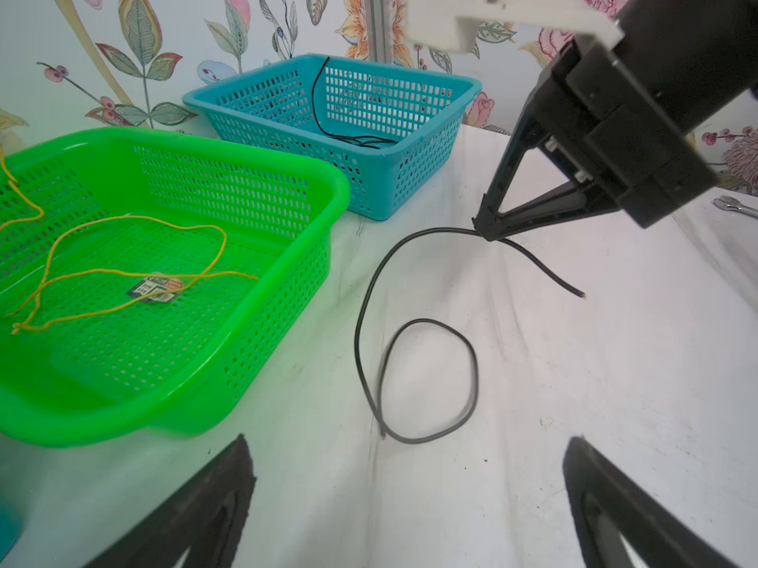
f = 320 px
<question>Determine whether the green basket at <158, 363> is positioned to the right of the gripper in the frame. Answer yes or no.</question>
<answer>no</answer>
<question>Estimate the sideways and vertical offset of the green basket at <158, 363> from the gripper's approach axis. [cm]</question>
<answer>21.2 cm to the left, 9.6 cm down</answer>
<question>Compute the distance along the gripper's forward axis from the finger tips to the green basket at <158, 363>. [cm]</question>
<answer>14.8 cm</answer>
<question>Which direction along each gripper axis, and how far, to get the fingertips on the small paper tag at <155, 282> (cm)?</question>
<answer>26.3 cm to the left, 6.6 cm down, 23.0 cm forward</answer>
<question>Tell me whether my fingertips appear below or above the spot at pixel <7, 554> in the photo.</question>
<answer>above</answer>
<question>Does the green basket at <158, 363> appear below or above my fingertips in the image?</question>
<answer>above</answer>
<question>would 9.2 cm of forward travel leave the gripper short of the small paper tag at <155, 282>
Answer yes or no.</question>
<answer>yes</answer>
